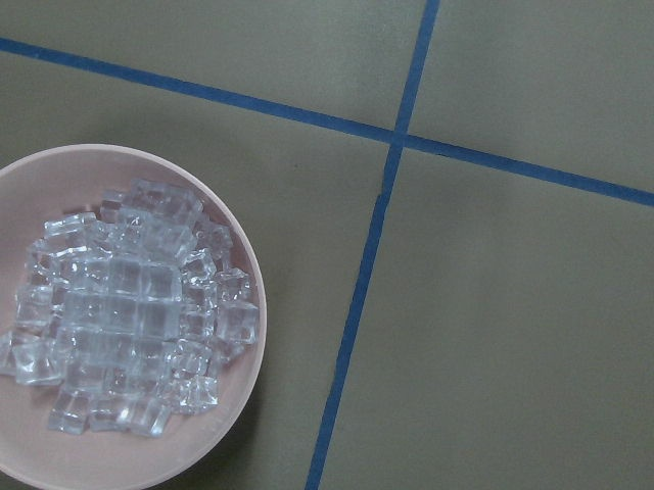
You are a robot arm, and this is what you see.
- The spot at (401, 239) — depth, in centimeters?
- roughly 36.5 centimeters
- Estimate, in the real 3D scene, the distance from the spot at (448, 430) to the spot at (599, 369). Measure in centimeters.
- roughly 12.5 centimeters
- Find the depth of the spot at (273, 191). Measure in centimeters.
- roughly 36.7 centimeters
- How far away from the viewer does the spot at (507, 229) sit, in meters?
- roughly 0.364 meters
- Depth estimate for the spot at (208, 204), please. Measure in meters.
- roughly 0.300 meters
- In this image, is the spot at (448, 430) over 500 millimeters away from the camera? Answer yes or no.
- no
